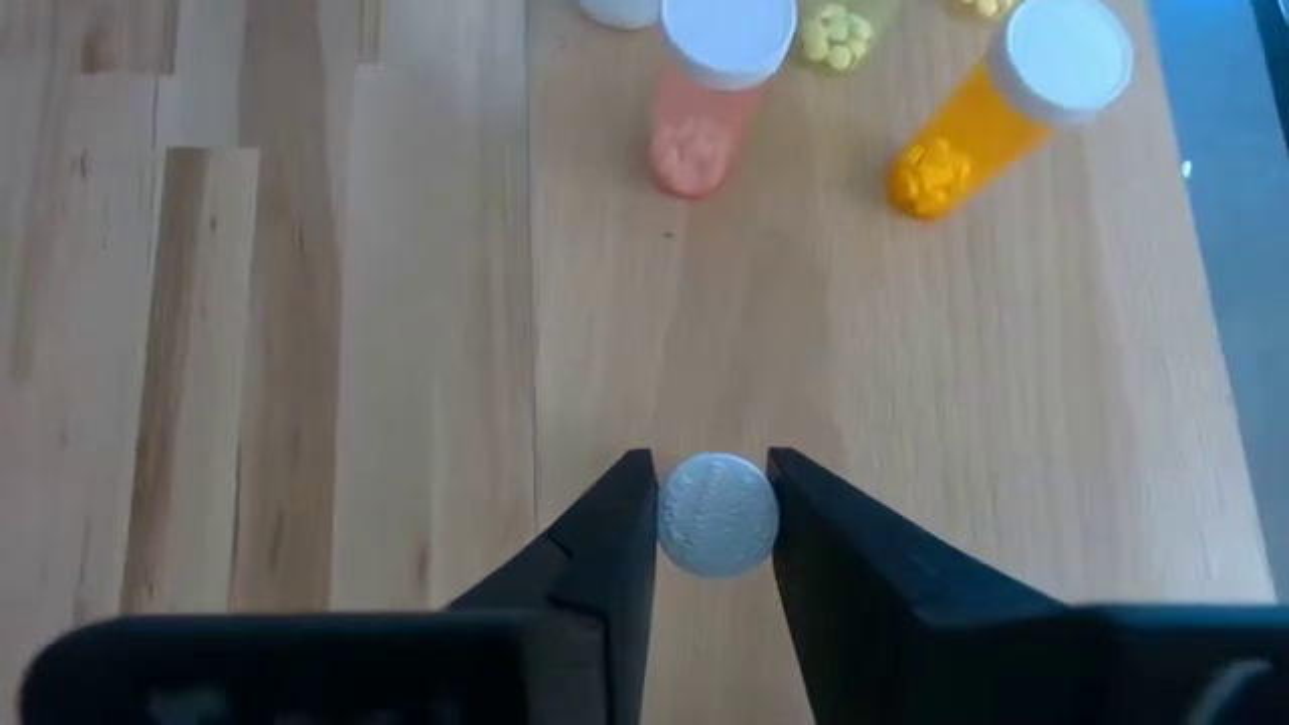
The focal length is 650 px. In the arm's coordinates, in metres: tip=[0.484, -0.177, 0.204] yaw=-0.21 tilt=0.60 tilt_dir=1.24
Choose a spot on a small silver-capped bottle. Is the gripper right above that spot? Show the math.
Small silver-capped bottle: at (720, 516)
Spot straight below the gripper: (720, 474)
Offset right in the picture: about -0.002 m
Offset up in the picture: about -0.006 m
Picture right, in the arm's axes = (cos(yaw), sin(yaw)) = (cos(-0.21), sin(-0.21)) = (0.978, -0.208)
Picture up, in the arm's axes = (-sin(yaw), cos(yaw)) = (0.208, 0.978)
Move = offset right * picture right + offset up * picture up = -0.002 * (0.978, -0.208) + (-0.006) * (0.208, 0.978) = (-0.003, -0.005) m
Goal = tip + move = (0.484, -0.177) + (-0.003, -0.005) = (0.481, -0.182) m
Length of the move = sqrt((-0.003)^2 + (-0.005)^2) = 0.006 m
Lined up (within 0.02 m)? 0.006 < 0.02, so yes
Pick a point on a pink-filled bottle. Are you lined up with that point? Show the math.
Pink-filled bottle: at (709, 91)
Spot straight below the gripper: (720, 474)
Offset right in the picture: about 0.000 m
Offset up in the picture: about 0.077 m
Picture right, in the arm's axes = (cos(yaw), sin(yaw)) = (cos(-0.21), sin(-0.21)) = (0.978, -0.208)
Picture up, in the arm's axes = (-sin(yaw), cos(yaw)) = (0.208, 0.978)
Move = offset right * picture right + offset up * picture up = 0.000 * (0.978, -0.208) + 0.077 * (0.208, 0.978) = (0.016, 0.075) m
Goal = tip + move = (0.484, -0.177) + (0.016, 0.075) = (0.500, -0.102) m
Length of the move = sqrt(0.016^2 + 0.075^2) = 0.077 m
Lined up (within 0.02 m)? 0.077 >= 0.02, so no
